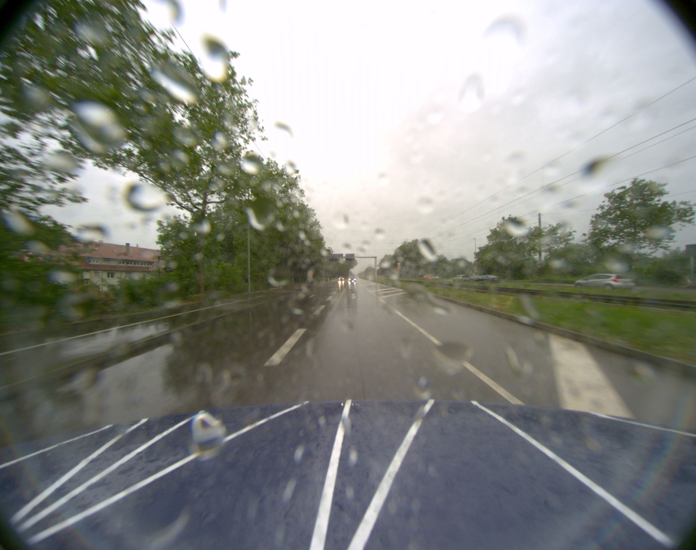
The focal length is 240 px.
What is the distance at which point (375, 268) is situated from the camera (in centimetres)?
6136

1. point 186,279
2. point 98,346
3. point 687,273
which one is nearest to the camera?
point 98,346

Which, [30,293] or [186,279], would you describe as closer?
[30,293]

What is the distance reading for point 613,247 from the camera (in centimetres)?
2721

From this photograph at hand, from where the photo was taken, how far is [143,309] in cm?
1179

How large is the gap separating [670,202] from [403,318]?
3566cm

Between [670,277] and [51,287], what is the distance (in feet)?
140

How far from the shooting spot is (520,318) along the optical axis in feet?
24.1

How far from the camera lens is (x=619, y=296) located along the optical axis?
12910mm

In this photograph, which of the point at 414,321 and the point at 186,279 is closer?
the point at 414,321

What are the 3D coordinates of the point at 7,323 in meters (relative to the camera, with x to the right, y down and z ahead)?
(-8.93, 1.20, 6.38)

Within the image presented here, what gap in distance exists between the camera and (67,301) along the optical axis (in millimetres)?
8111

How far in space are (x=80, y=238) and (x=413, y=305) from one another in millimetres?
12616

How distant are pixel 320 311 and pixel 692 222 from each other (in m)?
36.6

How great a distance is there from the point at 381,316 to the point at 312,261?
35.8 m

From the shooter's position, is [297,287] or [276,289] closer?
[276,289]

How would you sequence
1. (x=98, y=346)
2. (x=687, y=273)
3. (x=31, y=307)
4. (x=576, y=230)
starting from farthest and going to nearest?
1. (x=576, y=230)
2. (x=687, y=273)
3. (x=31, y=307)
4. (x=98, y=346)

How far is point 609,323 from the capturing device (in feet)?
18.6

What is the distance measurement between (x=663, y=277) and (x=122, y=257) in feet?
302

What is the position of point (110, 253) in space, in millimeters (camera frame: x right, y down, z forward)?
(-55103, -5486, 56412)

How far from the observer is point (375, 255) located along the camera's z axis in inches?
2414

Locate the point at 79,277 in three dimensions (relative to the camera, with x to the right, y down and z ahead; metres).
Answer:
(-8.39, -0.01, 7.61)

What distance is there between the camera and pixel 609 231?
2756 centimetres
